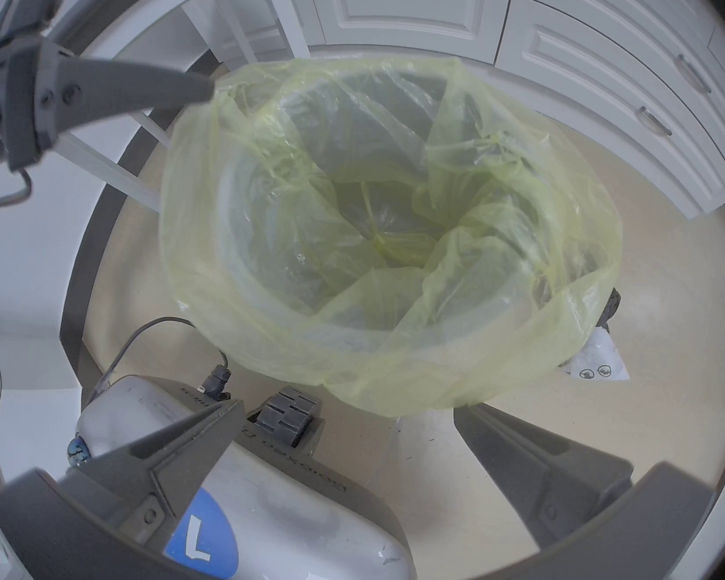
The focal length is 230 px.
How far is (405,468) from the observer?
0.306m

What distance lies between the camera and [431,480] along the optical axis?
0.296 meters

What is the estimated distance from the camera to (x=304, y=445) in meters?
0.208

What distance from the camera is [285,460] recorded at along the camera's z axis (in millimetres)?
149

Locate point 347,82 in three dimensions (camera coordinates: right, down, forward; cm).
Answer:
(-0.9, -16.3, 14.1)

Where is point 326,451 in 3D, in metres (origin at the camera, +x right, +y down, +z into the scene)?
(-0.055, 0.266, 0.324)

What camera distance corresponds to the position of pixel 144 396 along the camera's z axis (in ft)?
0.463

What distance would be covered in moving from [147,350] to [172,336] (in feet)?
0.349

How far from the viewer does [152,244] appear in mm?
439

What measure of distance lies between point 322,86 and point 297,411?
0.324m

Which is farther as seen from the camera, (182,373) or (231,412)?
(182,373)

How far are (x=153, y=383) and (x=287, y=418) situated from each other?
0.147m

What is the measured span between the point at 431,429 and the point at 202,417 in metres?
0.346

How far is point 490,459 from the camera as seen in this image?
0.209 ft

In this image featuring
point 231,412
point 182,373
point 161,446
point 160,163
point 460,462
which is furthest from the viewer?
point 160,163

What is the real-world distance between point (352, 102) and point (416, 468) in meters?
0.469

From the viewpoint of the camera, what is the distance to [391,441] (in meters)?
0.317

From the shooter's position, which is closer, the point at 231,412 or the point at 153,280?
the point at 231,412

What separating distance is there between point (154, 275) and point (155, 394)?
17.04 inches

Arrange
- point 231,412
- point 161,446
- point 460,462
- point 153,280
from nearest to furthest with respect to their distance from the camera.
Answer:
1. point 161,446
2. point 231,412
3. point 460,462
4. point 153,280

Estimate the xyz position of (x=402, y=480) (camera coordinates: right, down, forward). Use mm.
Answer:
(71, 306, 302)

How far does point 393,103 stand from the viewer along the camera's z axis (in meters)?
0.147

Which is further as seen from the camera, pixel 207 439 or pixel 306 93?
pixel 306 93
